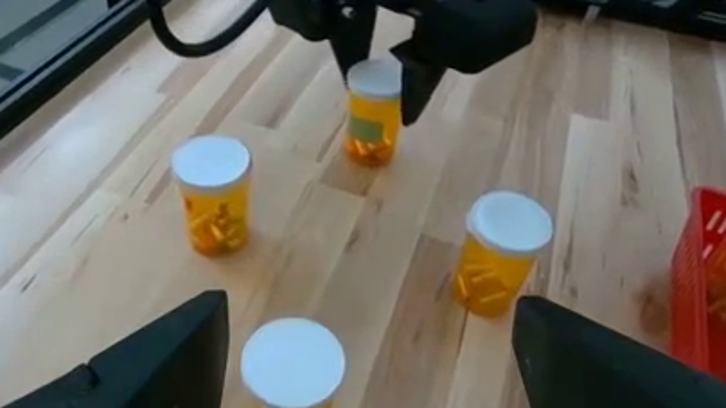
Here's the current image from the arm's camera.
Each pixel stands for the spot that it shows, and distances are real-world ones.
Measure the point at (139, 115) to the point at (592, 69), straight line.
42.0 cm
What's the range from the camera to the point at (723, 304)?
35.8 cm
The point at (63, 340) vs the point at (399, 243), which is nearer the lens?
The point at (63, 340)
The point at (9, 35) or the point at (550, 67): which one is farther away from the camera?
The point at (9, 35)
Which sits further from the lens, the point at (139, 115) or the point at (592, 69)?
The point at (592, 69)
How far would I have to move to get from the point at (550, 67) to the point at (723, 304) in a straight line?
28.8 cm
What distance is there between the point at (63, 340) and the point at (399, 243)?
21.2 cm
